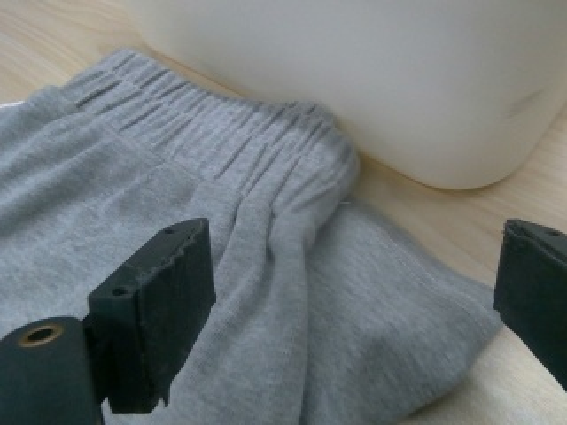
From where the picture was taken, the white tub at pixel (387, 80) is about 13 centimetres away.
From where the picture was taken, pixel (130, 229) is about 15 centimetres away.
From where the picture was taken, pixel (229, 347) is about 10 centimetres away.
From where the picture was taken, the grey shorts at pixel (121, 213) is about 16 centimetres away.
From where the picture was taken, pixel (287, 133) is about 15 centimetres away.
From where the picture was taken, pixel (126, 160) is about 16 centimetres away.
